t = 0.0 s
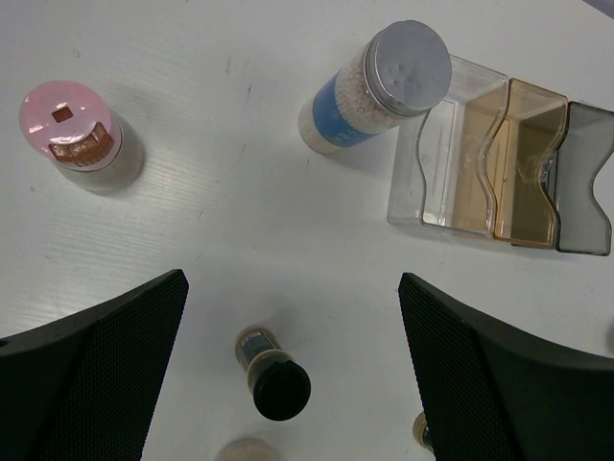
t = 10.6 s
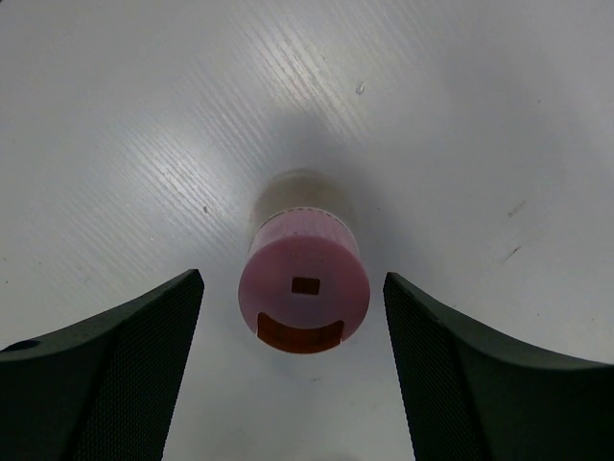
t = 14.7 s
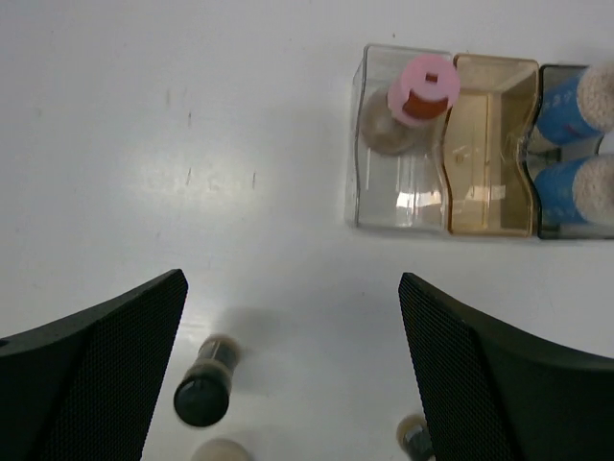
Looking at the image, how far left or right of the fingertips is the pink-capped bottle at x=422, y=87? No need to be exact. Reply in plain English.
The left-right offset of the pink-capped bottle at x=422, y=87 with respect to the end effector is 9 cm right.

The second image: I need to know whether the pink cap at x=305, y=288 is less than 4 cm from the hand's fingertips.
yes

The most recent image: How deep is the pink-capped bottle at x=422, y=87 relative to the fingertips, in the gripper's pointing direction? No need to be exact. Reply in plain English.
For the fingertips to be even with the pink-capped bottle at x=422, y=87, the arm must advance 18 cm.

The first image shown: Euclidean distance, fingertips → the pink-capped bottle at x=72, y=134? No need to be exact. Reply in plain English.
From the fingertips, the distance to the pink-capped bottle at x=72, y=134 comes to 16 cm.

